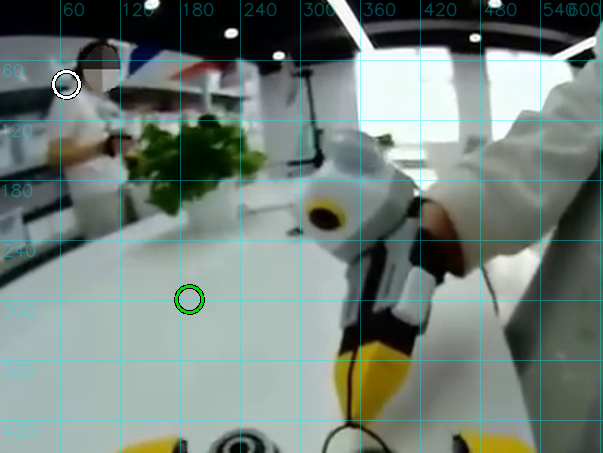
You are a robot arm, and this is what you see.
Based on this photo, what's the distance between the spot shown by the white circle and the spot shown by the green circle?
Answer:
About 231 centimetres.
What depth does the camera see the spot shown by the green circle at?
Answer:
About 43 centimetres.
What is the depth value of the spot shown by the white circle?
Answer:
About 177 centimetres.
